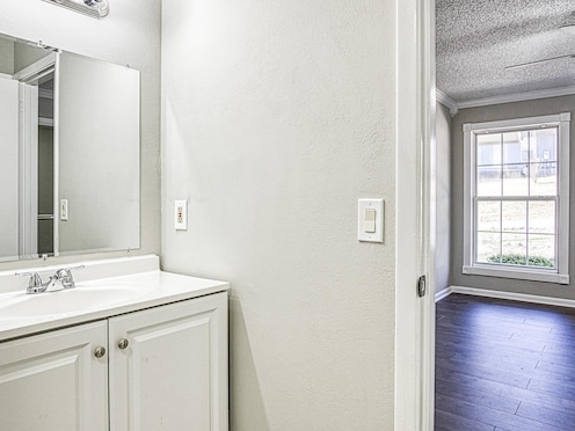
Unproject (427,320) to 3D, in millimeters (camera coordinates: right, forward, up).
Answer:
(400, 1137, -300)

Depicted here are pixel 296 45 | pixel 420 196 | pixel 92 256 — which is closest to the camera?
pixel 420 196

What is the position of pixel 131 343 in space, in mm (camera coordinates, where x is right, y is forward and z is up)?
(-482, 1264, -397)

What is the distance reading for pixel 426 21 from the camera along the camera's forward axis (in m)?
1.14

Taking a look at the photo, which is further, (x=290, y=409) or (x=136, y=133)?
(x=136, y=133)

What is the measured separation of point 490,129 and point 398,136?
176 inches

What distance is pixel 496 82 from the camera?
14.2 ft

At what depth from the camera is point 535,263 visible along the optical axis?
4.76 metres

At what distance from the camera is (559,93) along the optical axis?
4484 millimetres

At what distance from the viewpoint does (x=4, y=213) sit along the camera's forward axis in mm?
1492

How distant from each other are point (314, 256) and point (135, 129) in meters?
1.05

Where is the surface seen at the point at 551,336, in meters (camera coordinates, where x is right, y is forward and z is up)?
(2.36, 3.50, -1.08)

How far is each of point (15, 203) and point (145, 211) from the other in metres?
0.49

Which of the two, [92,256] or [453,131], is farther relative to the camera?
[453,131]

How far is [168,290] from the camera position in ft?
4.75

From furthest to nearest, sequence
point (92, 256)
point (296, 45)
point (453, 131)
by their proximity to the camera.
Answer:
point (453, 131) > point (92, 256) > point (296, 45)

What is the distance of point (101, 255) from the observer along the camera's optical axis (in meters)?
1.74

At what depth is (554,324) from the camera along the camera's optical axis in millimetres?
3837

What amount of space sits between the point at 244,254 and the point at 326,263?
0.38 meters

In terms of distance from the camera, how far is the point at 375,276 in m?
1.19

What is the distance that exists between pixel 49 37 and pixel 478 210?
4.90 meters

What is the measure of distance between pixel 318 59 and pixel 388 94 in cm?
30

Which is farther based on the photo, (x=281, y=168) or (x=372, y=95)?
(x=281, y=168)
